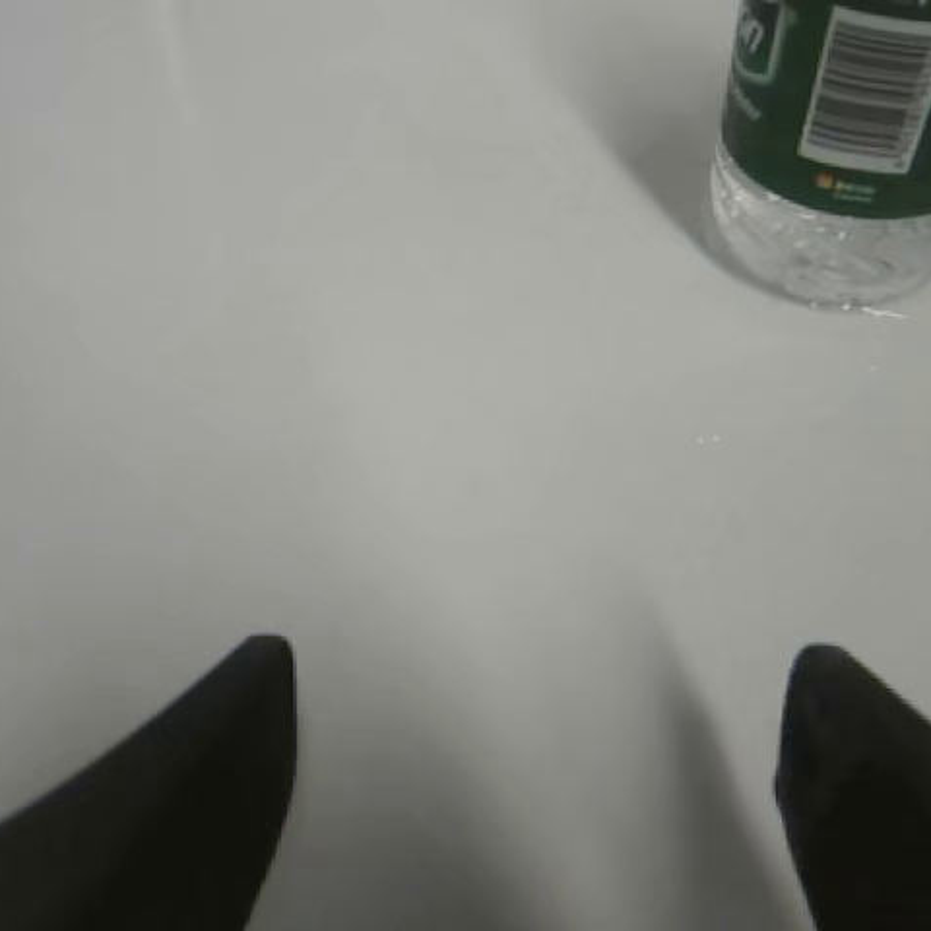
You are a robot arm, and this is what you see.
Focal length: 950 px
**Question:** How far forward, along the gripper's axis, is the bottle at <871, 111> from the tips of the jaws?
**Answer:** Estimated 7.2 cm.

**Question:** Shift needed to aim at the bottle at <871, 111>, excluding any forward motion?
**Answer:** Shift 5.5 cm to the right and 6.5 cm up.

